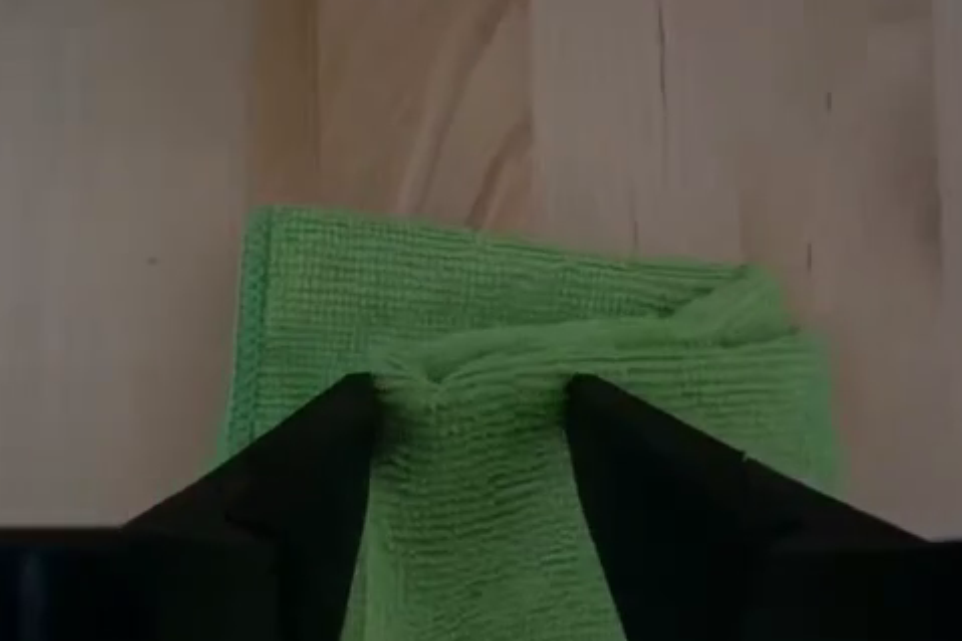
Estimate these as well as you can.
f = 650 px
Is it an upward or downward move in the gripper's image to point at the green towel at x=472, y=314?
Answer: Up from the camera's view.
